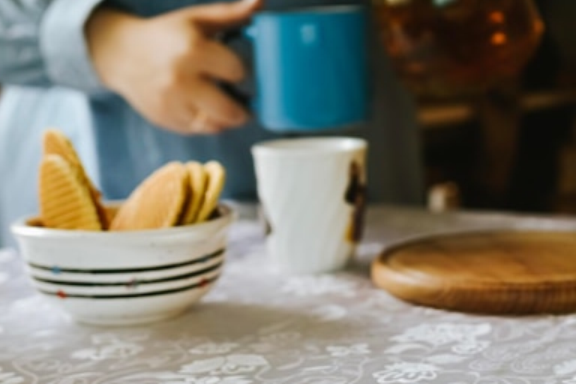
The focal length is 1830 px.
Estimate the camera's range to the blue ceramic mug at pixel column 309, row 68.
~143.8cm

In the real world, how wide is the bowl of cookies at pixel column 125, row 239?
~14.1cm

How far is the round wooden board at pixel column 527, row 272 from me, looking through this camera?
~126.7cm

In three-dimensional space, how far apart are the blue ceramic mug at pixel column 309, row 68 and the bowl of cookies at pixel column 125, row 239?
~27.4cm

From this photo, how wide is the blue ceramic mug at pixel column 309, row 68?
~9.7cm

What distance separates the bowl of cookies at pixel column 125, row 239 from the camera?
~121.3cm

